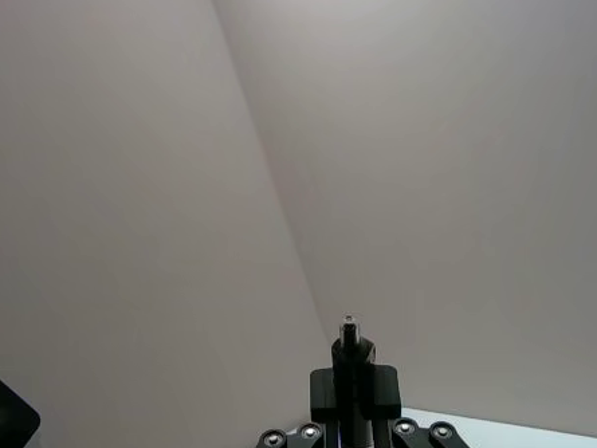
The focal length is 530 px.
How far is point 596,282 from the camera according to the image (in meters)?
0.525

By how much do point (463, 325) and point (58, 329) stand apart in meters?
0.541

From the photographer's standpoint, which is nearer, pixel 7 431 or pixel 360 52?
pixel 7 431

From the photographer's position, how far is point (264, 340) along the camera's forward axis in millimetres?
905

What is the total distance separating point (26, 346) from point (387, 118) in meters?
0.554

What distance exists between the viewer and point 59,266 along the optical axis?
2.380 ft

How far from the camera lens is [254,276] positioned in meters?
0.908

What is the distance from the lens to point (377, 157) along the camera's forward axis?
74.3 cm

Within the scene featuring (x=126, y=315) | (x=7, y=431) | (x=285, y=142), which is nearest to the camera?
(x=7, y=431)

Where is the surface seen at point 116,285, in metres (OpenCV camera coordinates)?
(-0.256, 0.086, 0.767)

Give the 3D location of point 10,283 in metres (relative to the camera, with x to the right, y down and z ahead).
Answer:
(-0.363, 0.076, 0.693)

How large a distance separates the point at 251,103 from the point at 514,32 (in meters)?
0.558

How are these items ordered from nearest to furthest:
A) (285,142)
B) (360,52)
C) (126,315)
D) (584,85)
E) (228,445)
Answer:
(584,85)
(360,52)
(126,315)
(228,445)
(285,142)

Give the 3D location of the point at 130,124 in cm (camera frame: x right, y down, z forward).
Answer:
(-24.4, -14.7, 79.4)

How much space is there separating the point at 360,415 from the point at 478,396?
0.635 m

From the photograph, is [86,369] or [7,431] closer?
[7,431]

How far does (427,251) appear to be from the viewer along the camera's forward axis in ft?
2.354

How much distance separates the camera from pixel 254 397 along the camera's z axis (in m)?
0.884

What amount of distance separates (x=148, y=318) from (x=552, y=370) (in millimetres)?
554

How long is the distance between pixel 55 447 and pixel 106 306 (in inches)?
7.49

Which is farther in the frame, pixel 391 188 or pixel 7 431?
pixel 391 188

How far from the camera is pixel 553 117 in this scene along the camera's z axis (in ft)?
1.685

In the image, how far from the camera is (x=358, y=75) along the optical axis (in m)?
0.723
